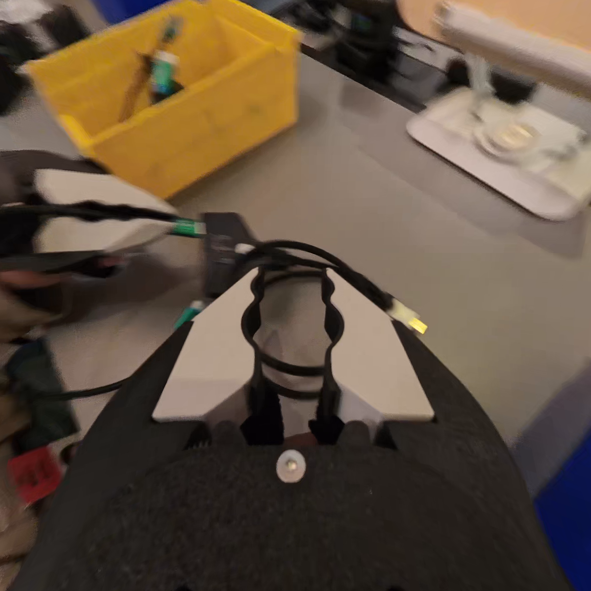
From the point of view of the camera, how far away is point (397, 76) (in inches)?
16.57

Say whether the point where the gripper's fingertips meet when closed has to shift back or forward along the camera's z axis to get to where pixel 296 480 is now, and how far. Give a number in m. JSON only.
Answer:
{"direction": "back", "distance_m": 0.103}

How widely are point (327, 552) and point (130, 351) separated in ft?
0.943

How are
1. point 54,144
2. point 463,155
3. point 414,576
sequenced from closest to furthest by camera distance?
point 414,576 → point 463,155 → point 54,144

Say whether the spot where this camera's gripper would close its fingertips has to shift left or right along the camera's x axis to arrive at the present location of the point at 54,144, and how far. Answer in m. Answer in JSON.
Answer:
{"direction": "left", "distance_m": 0.412}

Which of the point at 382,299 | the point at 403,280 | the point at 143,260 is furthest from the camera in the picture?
the point at 143,260

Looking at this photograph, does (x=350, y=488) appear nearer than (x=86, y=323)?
Yes

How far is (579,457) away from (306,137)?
45.8 centimetres

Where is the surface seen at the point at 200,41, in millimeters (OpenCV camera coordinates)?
(-153, -410, 400)

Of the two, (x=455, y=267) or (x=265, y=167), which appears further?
(x=265, y=167)

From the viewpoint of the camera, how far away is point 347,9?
38.7 centimetres

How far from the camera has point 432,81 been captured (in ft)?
1.338

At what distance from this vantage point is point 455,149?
33.8 cm

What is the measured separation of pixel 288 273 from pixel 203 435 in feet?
0.750

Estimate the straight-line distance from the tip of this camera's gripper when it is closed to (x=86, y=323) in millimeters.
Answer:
272

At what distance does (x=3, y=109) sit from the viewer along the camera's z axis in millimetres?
483

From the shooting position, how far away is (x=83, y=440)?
5.8cm

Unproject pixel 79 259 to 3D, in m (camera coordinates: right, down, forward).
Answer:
(-0.161, -0.027, 0.184)

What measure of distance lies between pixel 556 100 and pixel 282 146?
40.7cm

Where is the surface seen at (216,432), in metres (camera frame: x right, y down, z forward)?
(-0.018, 0.032, 0.058)

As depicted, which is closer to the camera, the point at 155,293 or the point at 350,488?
the point at 350,488

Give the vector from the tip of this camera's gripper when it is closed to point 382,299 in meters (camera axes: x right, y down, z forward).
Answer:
(0.089, 0.020, 0.099)

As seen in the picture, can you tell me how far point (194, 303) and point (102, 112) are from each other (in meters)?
0.363

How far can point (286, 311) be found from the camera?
268 millimetres

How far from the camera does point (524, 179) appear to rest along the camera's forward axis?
0.308 metres

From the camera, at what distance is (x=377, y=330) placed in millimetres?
88

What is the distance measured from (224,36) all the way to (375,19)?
0.783 ft
